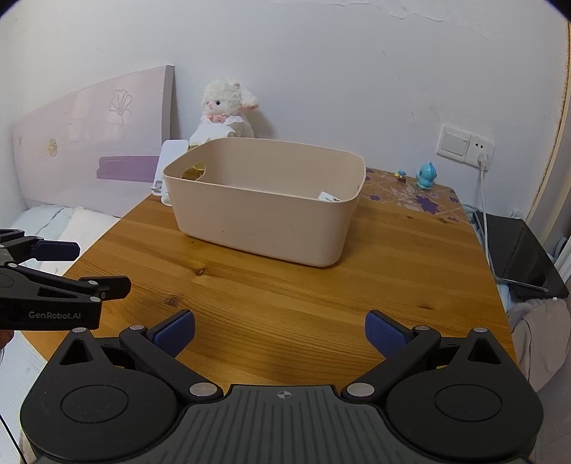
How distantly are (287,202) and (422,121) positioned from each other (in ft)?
1.715

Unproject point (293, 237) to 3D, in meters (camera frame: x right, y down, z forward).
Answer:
(0.012, -0.018, 0.349)

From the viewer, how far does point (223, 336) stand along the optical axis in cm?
29.7

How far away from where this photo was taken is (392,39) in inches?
17.95

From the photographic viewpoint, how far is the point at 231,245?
398 mm

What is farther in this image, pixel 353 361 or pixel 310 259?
pixel 310 259

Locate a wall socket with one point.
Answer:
[468,146]

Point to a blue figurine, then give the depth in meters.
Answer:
(427, 174), 0.593 meters

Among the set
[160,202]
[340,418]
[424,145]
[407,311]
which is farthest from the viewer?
[424,145]

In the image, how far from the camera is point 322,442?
0.135ft

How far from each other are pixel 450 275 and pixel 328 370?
0.270 metres

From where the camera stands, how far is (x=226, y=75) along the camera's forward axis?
628 millimetres

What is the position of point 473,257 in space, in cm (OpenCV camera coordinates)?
(36.1, 1.2, 41.7)

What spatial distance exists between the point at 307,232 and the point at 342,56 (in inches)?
20.20

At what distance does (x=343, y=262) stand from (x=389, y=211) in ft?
0.669

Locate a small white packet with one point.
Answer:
(330, 196)

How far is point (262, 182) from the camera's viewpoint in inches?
20.89

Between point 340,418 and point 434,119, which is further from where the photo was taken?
point 434,119

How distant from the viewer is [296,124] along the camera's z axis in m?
0.680

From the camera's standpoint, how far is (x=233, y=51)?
57.7 centimetres
